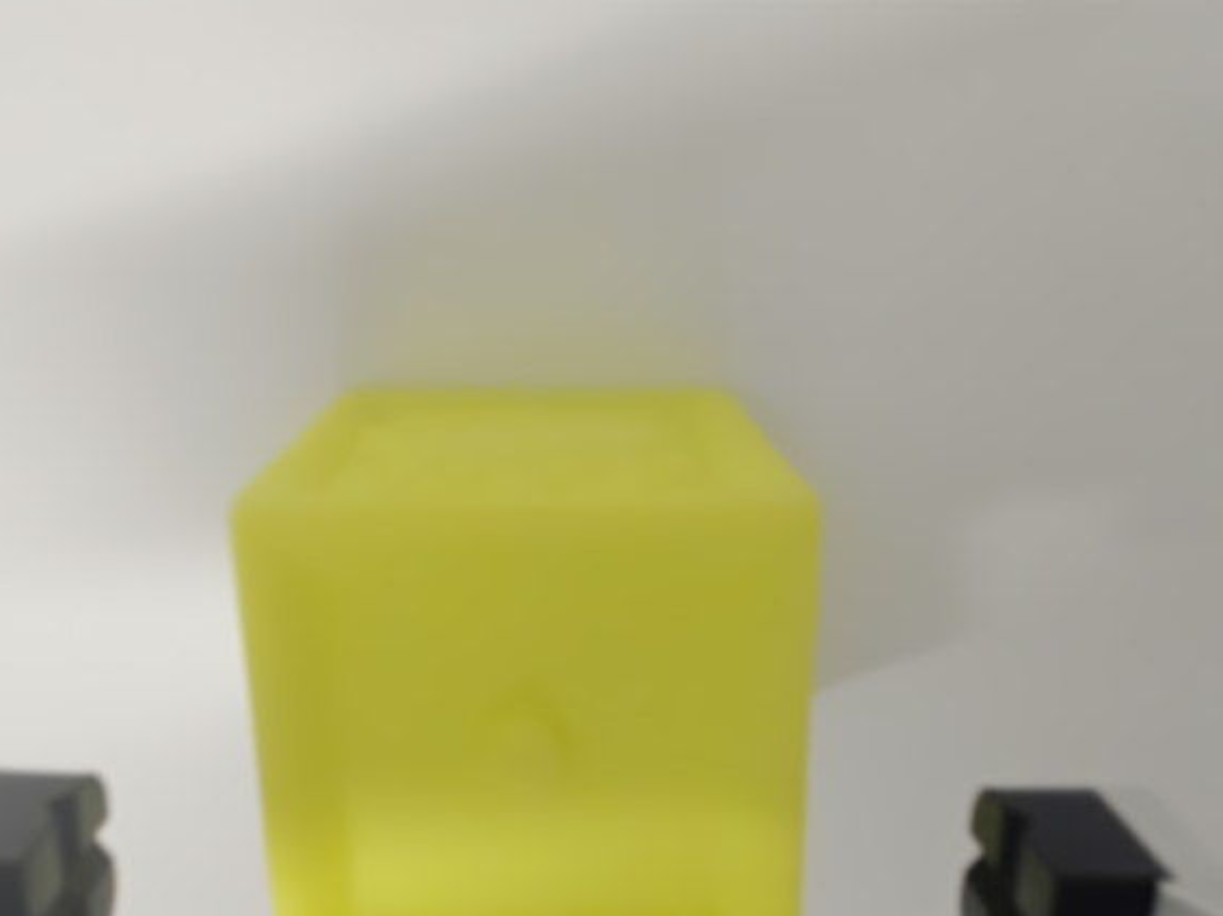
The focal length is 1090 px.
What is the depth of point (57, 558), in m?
0.151
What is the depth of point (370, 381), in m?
0.144
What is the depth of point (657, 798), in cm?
10.6
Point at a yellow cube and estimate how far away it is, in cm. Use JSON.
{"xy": [528, 605], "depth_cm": 9.9}
